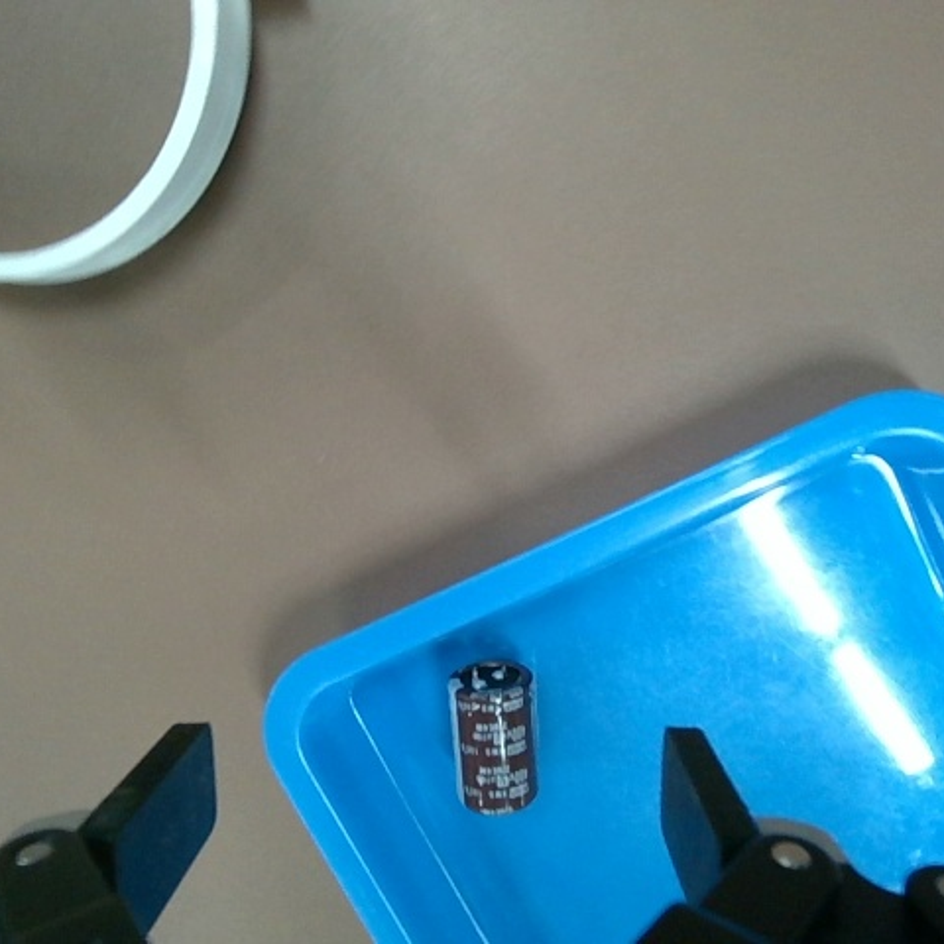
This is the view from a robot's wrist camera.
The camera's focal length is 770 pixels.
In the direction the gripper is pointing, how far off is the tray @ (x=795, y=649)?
It's 109 mm.
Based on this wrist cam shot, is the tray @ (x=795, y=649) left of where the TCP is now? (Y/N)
N
